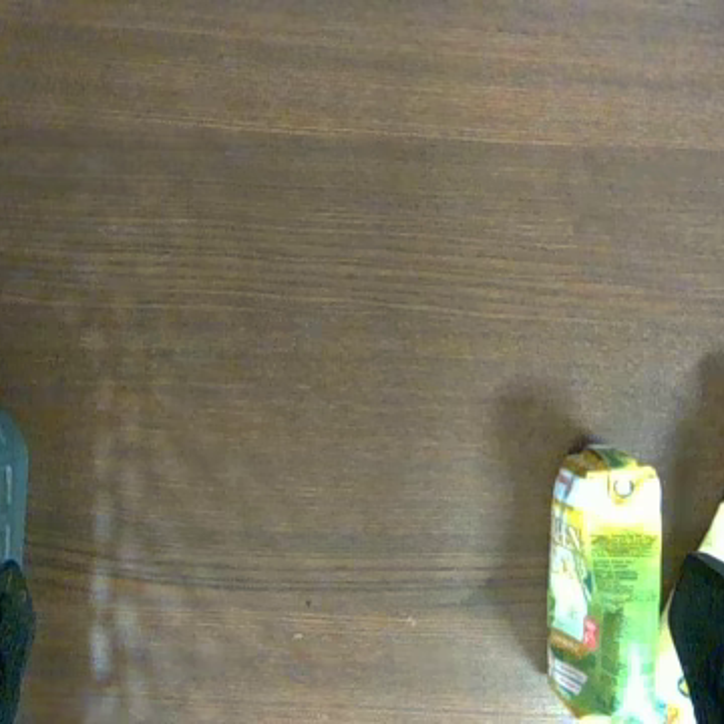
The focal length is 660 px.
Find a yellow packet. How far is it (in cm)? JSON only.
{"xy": [606, 509], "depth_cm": 33.3}
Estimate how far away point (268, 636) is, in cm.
38.3
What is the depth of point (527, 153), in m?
0.39
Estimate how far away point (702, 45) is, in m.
0.39
